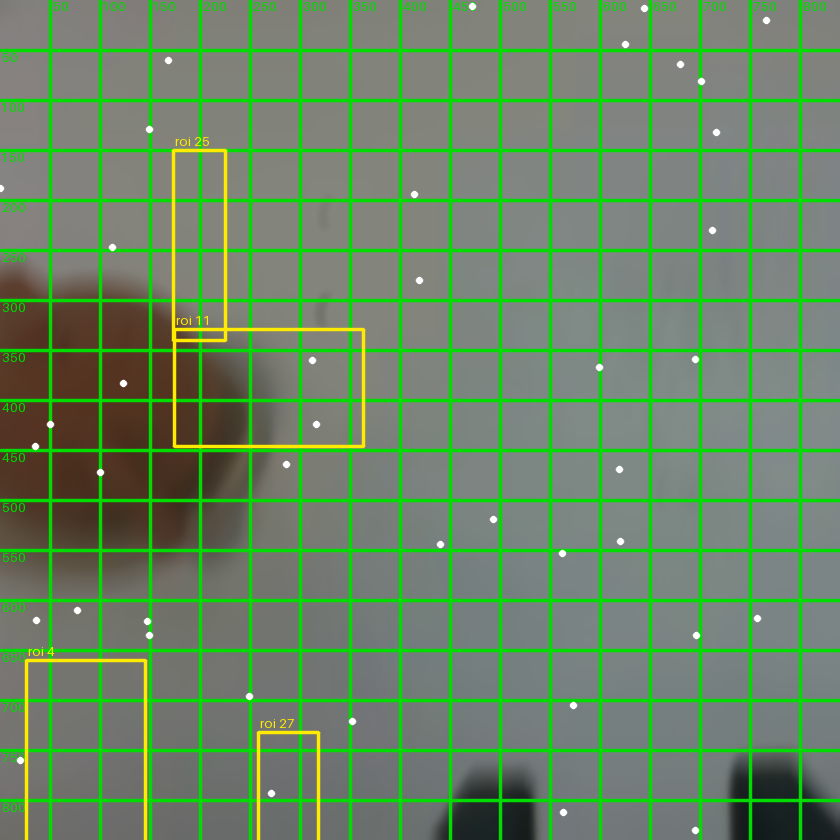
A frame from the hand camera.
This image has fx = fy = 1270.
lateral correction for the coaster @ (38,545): left
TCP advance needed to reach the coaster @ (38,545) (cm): 32
